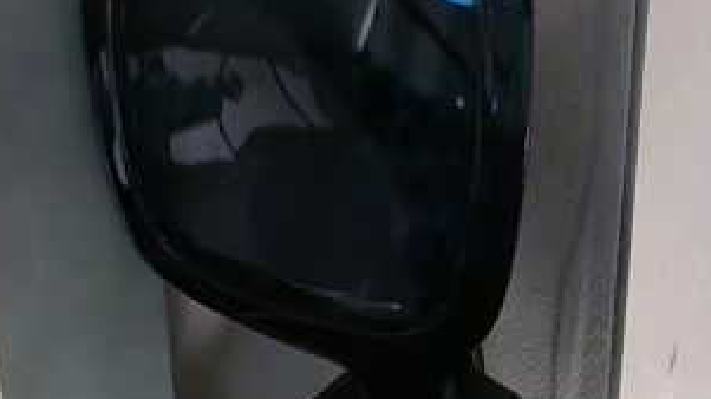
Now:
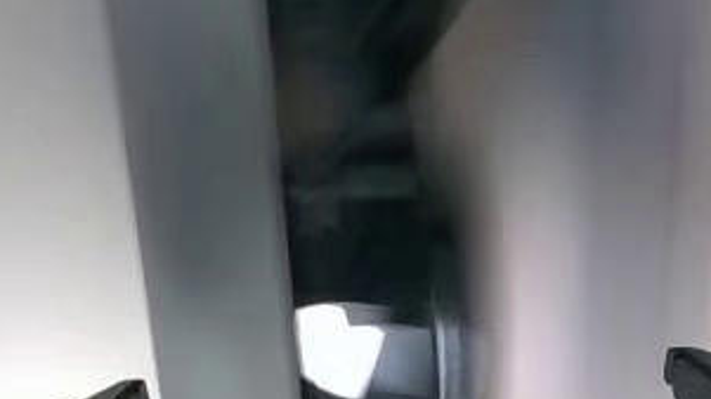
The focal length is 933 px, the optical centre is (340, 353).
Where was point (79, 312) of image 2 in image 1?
out of view
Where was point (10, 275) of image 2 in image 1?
out of view
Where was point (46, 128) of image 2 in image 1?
out of view
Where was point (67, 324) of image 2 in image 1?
out of view
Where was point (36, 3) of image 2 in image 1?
out of view
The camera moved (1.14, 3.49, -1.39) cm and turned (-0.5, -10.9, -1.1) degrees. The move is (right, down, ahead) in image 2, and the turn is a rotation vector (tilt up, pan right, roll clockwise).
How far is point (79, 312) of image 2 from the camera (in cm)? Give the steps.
In image 1: out of view, so can't triangulate
Estimated depth ~ 16.8 cm
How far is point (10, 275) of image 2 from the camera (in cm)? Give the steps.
In image 1: out of view, so can't triangulate
Estimated depth ~ 16.3 cm
